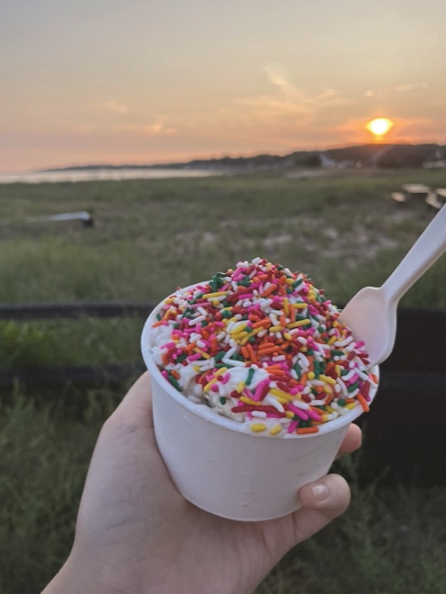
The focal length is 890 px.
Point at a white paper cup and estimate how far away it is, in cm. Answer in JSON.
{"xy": [235, 452], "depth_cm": 35.6}
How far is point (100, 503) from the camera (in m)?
0.39
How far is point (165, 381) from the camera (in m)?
0.36
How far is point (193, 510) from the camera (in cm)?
40.6
